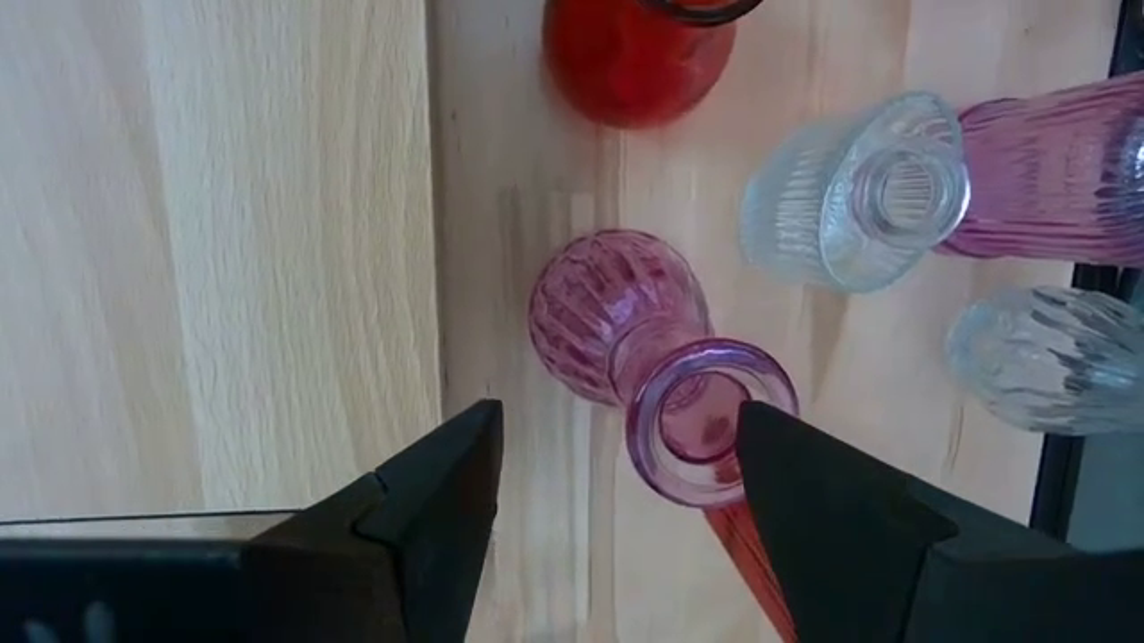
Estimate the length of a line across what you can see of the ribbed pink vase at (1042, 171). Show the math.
Actual span ≈ 5.5 cm
Edge pixels: (1042, 97), (1042, 258)
Apparent span = 258 - 97 = 161 px
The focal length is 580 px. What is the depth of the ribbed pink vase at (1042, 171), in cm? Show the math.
Depth = focal length × actual span / apparent span = 580 × 5.5 / 161 = 19.8 cm
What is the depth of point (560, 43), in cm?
20.9
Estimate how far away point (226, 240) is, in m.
0.191
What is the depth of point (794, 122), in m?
0.245
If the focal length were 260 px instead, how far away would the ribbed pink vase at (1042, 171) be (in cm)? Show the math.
Depth = focal length × actual span / apparent span = 260 × 5.5 / 161 = 8.9 cm
